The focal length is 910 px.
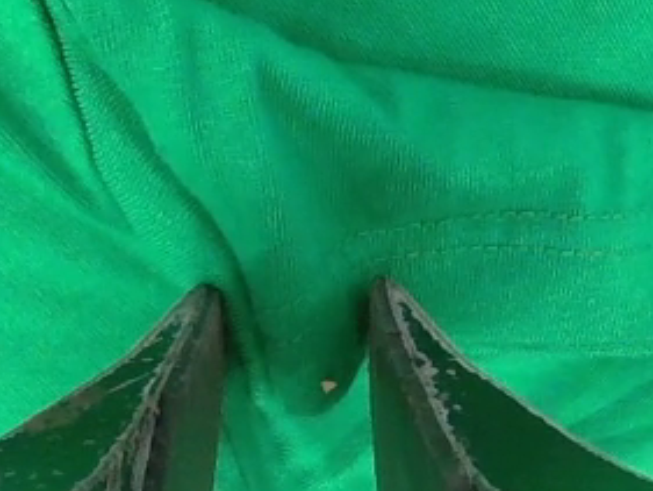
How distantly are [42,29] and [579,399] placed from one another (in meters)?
0.116

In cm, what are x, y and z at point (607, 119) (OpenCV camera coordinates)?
(4.6, -2.1, 15.0)

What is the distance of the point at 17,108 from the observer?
0.130m

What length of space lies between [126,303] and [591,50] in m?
0.085

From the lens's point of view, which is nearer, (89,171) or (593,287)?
(89,171)

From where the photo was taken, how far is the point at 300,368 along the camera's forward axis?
153mm

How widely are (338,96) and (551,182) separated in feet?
0.131

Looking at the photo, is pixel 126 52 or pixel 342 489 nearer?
pixel 126 52

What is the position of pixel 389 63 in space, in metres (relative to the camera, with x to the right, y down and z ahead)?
(0.010, -0.028, 0.140)

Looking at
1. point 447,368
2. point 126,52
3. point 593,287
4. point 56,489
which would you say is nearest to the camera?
point 56,489

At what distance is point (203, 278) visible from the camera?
14.3 centimetres

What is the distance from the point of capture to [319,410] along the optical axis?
0.158 meters

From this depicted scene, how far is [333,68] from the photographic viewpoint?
0.137 metres

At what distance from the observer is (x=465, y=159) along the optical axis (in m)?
0.146

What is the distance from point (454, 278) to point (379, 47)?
0.132ft

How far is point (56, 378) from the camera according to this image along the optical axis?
15.1 cm

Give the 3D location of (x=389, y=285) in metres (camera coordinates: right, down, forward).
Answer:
(0.010, 0.006, 0.141)

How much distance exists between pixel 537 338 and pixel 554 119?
3.8 cm

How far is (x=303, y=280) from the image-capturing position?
14.5 centimetres

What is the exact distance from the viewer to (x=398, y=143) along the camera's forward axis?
14.2 cm

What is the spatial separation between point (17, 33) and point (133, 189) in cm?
2.8

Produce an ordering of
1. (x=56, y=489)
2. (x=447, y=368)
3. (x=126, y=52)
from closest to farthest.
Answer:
1. (x=56, y=489)
2. (x=447, y=368)
3. (x=126, y=52)

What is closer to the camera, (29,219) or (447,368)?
(447,368)
